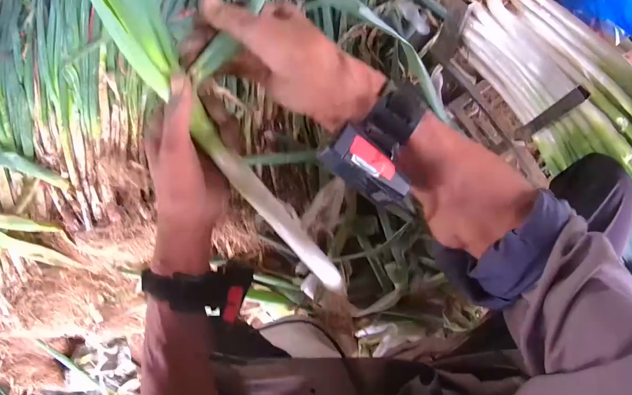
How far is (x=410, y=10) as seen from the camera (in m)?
0.862

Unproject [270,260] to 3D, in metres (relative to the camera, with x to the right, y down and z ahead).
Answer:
(-0.102, 0.141, 0.723)

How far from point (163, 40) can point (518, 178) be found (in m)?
0.330

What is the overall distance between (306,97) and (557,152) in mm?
572

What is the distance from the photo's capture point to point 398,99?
230 mm

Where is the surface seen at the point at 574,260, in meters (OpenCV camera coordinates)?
(0.203, 0.042, 0.194)

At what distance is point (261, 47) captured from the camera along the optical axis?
0.762 feet

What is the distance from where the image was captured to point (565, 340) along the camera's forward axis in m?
0.171

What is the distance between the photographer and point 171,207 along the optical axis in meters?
0.258

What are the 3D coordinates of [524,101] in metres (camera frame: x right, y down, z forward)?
(0.416, -0.204, 0.544)

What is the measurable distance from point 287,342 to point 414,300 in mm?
296

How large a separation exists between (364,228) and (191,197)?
18.58 inches

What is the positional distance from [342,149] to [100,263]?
67.4cm

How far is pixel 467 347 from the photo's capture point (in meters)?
0.497

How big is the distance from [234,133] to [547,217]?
11.12 inches

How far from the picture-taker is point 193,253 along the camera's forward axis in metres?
0.278

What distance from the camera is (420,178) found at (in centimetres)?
25.7

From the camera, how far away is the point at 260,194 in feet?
1.112

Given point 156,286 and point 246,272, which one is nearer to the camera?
point 156,286
